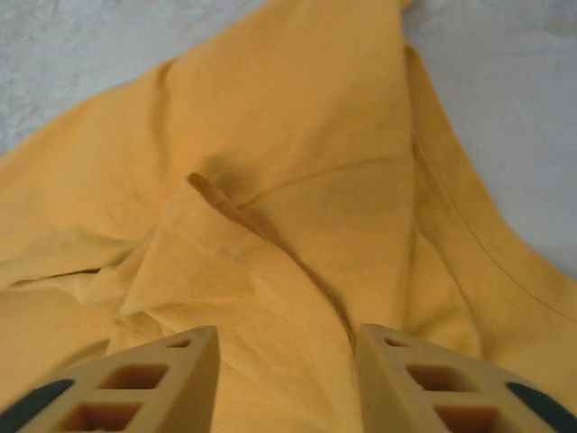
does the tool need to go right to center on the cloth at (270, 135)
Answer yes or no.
no
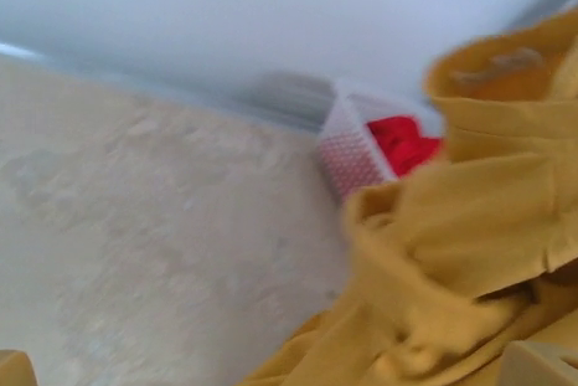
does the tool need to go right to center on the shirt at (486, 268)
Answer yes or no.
yes
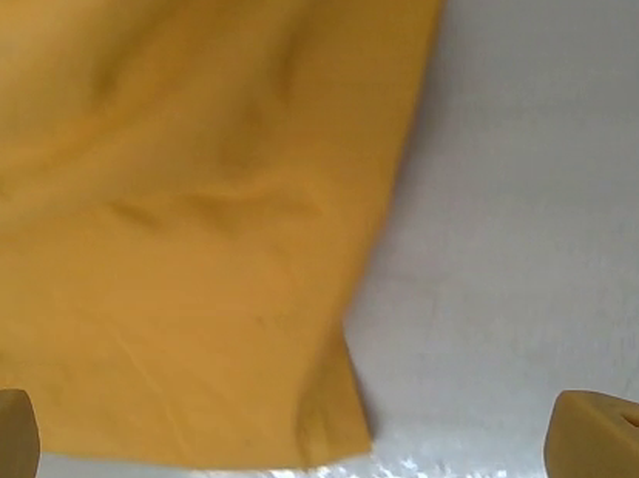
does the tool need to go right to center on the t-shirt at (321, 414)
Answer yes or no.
yes
